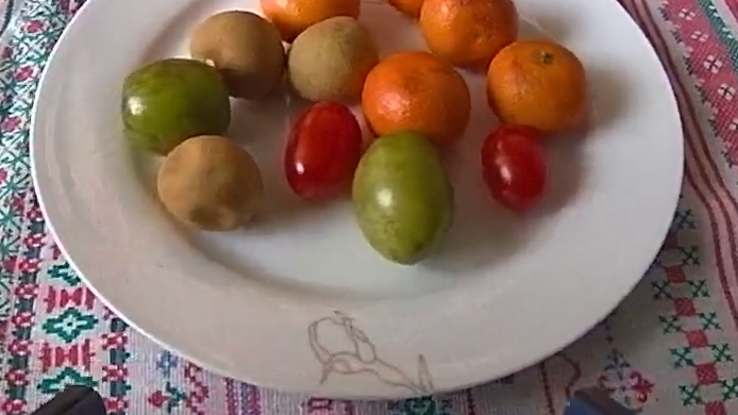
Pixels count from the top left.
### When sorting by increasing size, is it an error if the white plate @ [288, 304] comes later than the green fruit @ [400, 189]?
No

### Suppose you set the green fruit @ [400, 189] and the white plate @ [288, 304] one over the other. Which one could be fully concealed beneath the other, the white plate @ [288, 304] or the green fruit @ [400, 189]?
The green fruit

